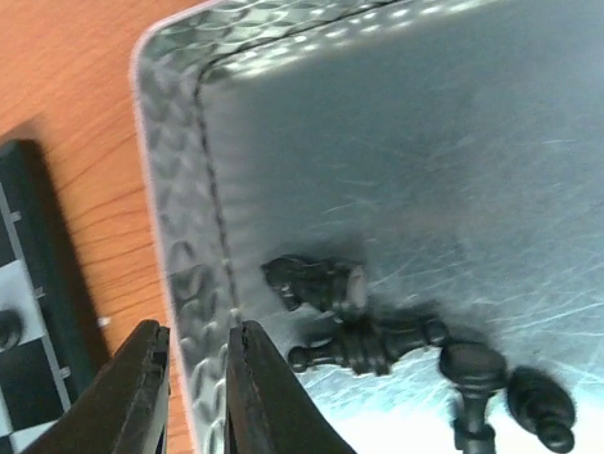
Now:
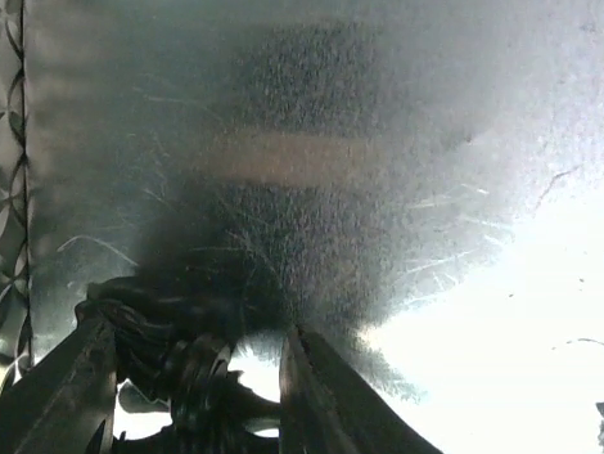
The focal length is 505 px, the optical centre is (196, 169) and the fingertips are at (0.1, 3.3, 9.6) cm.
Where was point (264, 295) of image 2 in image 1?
[377, 228]
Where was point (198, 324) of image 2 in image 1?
[340, 259]
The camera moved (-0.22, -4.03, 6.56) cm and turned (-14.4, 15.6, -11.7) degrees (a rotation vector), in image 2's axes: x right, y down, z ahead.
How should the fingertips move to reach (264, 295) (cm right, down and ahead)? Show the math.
Match in image 1: (377, 228)
Lens distortion: small
Corrected for the turn = (377, 228) rotated by (14.4, -15.6, 11.7) degrees = (230, 121)
Parallax in y = 121 - 295 = -174 px
Pixels from centre = 121 - 169 = -48 px
Depth = (focal length * move down - pixels from centre * move ahead) / parallax = (505 * (-4.03) - (-48) * 6.56) / (-174) = (-2035.15 - (-314.88)) / (-174) = -1720.27 / (-174) = 9.9 cm
Right of the camera = (x - centre x) * depth / focal length = (264 - 196) * 9.9 / 505 = 1.3 cm
Down from the camera = (y - centre y) * depth / focal length = (295 - 169) * 9.9 / 505 = 2.5 cm
Offset = (right, down, depth) - fingertips = (1.3, 2.5, 9.9) - (0.1, 3.3, 9.6) = (1.2, -0.8, 0.3) cm
Between the fingers? maybe
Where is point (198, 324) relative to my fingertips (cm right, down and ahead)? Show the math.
Match in image 1: (340, 259)
Lens distortion: small
Corrected for the turn = (340, 259) rotated by (14.4, -15.6, 11.7) degrees = (191, 142)
Parallax in y = 142 - 324 = -182 px
Pixels from centre = 142 - 169 = -27 px
Depth = (focal length * move down - pixels from centre * move ahead) / parallax = (505 * (-4.03) - (-27) * 6.56) / (-182) = (-2035.15 - (-177.12)) / (-182) = -1858.03 / (-182) = 10.2 cm
Right of the camera = (x - centre x) * depth / focal length = (198 - 196) * 10.2 / 505 = 0.0 cm
Down from the camera = (y - centre y) * depth / focal length = (324 - 169) * 10.2 / 505 = 3.1 cm
Offset = (right, down, depth) - fingertips = (0.0, 3.1, 10.2) - (0.1, 3.3, 9.6) = (-0.1, -0.2, 0.6) cm
Between the fingers? maybe
